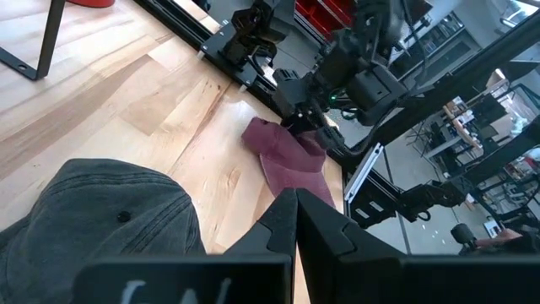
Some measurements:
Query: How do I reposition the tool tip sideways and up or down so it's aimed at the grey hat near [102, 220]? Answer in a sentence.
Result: Shift it 14 cm left and 6 cm down.
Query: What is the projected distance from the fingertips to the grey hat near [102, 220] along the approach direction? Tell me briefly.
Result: Something like 8 cm.
